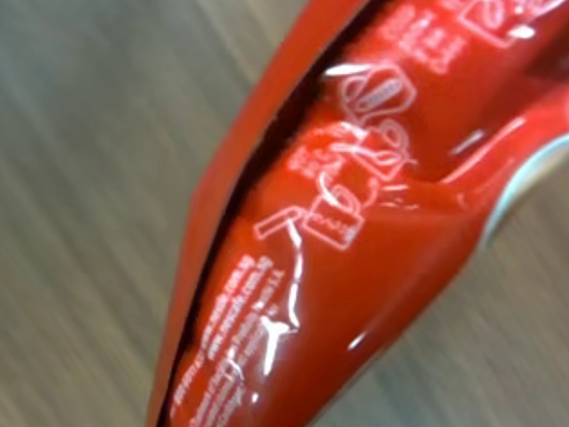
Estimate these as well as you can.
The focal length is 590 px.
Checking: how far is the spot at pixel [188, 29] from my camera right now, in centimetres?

18.1 cm

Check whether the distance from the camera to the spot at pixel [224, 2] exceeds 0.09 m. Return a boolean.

True

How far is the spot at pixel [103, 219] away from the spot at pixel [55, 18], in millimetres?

64 mm

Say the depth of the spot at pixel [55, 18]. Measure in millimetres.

176 mm

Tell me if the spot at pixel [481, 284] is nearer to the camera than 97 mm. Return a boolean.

False

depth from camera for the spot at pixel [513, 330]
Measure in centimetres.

20.1 cm

